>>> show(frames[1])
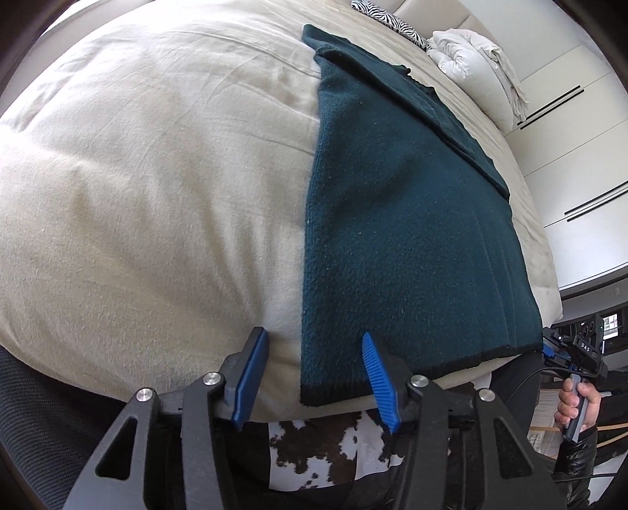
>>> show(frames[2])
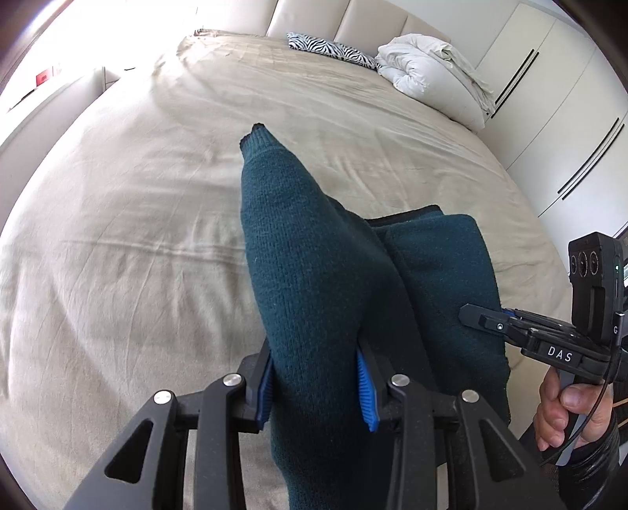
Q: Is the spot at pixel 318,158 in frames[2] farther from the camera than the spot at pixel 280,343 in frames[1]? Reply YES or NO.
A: YES
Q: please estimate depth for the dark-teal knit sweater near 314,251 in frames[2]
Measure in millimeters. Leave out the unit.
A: 108
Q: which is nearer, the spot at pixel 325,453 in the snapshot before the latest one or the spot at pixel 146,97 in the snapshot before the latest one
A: spot at pixel 146,97 in the snapshot before the latest one
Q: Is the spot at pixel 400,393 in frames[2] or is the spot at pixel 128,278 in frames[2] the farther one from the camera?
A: spot at pixel 128,278 in frames[2]
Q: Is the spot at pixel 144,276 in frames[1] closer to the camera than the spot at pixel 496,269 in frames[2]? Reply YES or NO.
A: YES
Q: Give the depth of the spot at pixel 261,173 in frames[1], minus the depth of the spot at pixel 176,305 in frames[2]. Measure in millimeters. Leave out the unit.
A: -26
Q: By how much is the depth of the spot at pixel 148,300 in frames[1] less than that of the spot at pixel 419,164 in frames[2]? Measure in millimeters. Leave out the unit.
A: 352
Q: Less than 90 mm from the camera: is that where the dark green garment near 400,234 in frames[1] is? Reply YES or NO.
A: NO
